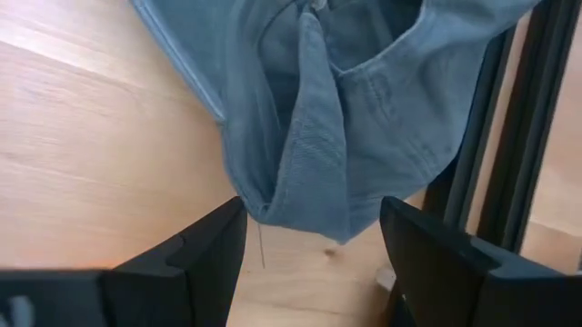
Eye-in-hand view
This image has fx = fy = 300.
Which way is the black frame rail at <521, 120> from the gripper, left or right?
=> right
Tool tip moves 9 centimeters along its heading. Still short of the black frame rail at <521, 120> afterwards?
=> yes
